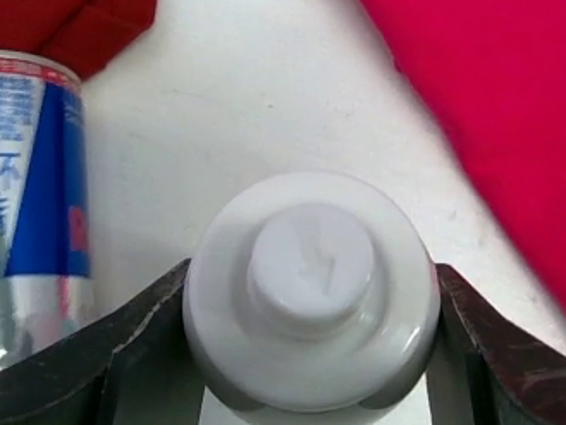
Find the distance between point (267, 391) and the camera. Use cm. approx. 11.0cm
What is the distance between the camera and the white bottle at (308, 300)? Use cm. approx. 10.0cm
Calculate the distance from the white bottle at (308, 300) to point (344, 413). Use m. approx. 0.026m
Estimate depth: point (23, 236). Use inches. approx. 7.6in
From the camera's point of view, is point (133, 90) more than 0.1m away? yes
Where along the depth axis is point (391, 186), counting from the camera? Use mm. approx. 244mm
